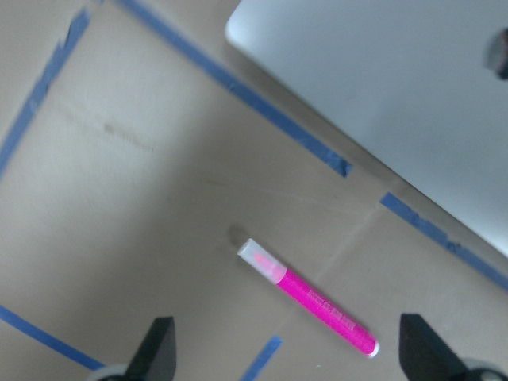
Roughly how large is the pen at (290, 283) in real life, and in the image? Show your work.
Actual span ≈ 13.6 cm
Endpoints: (242, 245), (377, 352)
Apparent span = √((377 − 242)² + (352 − 245)²) = 172 px
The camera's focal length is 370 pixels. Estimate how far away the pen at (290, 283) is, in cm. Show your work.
Distance from the camera = focal length × actual span / apparent span = 370 × 13.6 / 172 = 29.3 cm
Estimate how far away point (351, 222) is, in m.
0.273
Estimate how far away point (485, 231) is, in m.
0.267
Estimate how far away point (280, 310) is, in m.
0.288
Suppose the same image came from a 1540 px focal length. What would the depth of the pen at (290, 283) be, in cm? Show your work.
Distance from the camera = focal length × actual span / apparent span = 1540 × 13.6 / 172 = 121.8 cm
